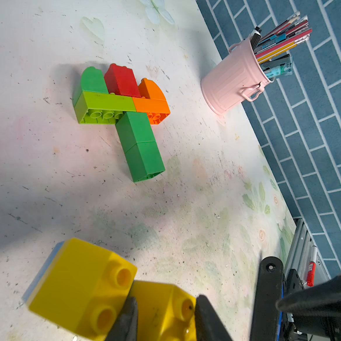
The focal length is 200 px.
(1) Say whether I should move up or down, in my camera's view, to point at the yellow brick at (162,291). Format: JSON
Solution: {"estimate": "up"}
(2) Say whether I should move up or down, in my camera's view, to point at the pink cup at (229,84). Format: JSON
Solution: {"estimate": "up"}
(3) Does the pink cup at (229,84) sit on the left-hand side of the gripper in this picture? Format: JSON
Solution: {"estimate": false}
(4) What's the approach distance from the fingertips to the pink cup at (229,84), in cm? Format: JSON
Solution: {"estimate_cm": 38.1}
